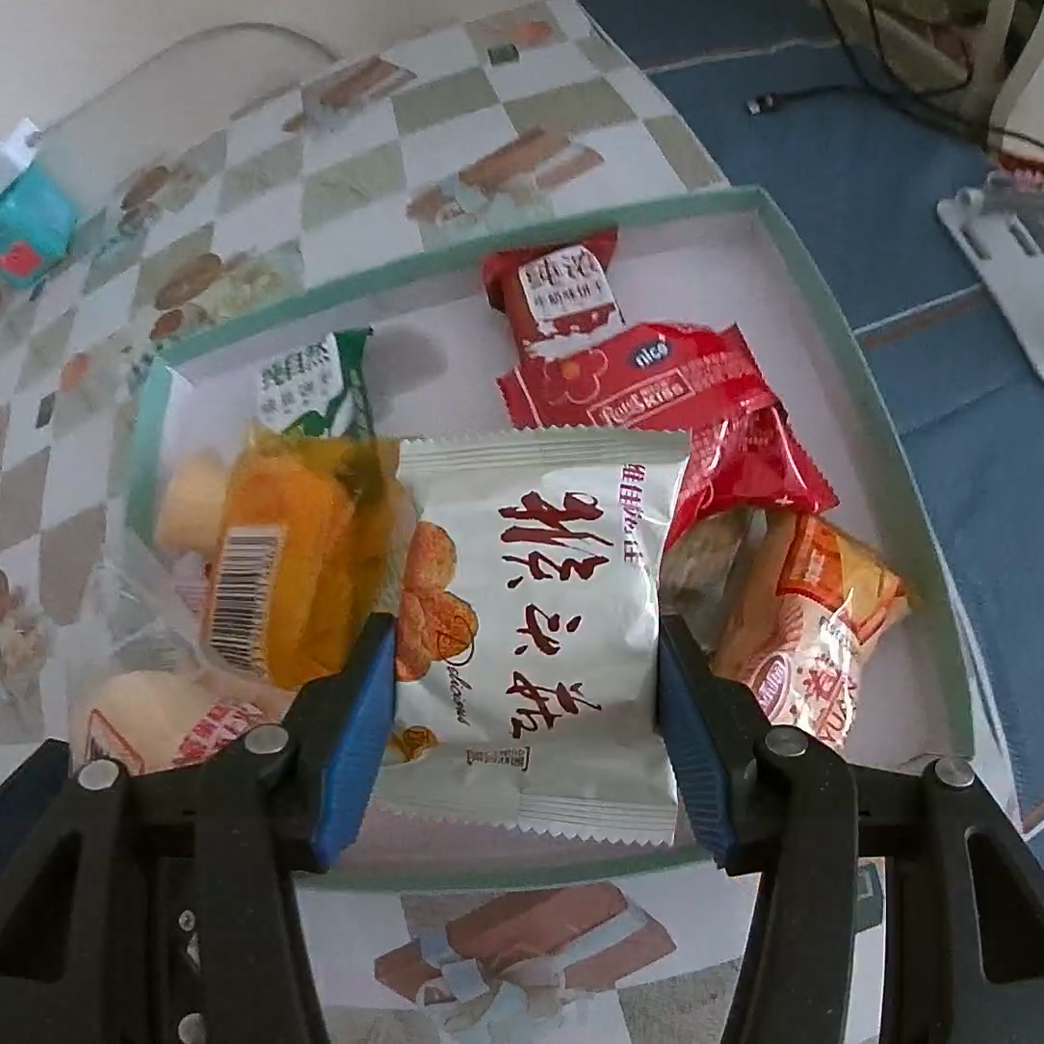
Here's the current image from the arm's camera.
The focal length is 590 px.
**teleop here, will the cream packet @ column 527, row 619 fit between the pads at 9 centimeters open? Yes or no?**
Yes

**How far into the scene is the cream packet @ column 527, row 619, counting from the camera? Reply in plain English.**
It's about 10.9 centimeters away.

